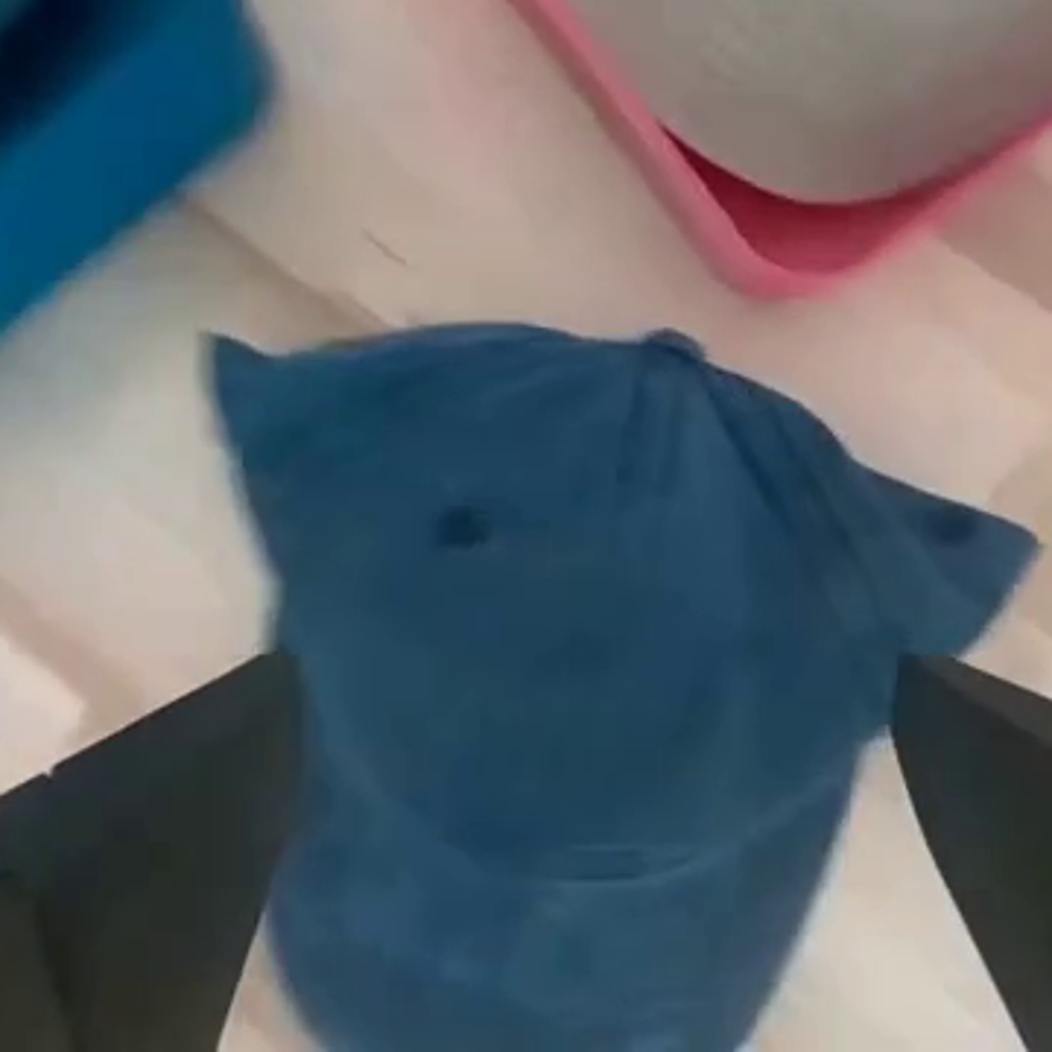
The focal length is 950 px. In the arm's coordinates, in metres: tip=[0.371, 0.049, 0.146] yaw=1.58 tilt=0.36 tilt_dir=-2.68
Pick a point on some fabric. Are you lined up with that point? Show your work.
Fabric: pixel (618, 588)
Going straight down, the gripper lands at: (637, 611)
Error right in the picture ≈ -0.004 m
Error up in the picture ≈ 0.005 m
Picture right, in the arm's axes = (cos(yaw), sin(yaw)) = (cos(1.58), sin(1.58)) = (-0.009, 1.000)
Picture up, in the arm's axes = (-sin(yaw), cos(yaw)) = (-1.000, -0.009)
Move = error right · picture right + error up · picture up = -0.004 · (-0.009, 1.000) + 0.005 · (-1.000, -0.009) = (-0.005, -0.004) m
New position = tip + move = (0.371, 0.049) + (-0.005, -0.004) = (0.366, 0.045) m
Length of the move = √((-0.005)² + (-0.004)²) = 0.006 m
Lined up (within 0.02 m)? 0.006 < 0.02, so yes
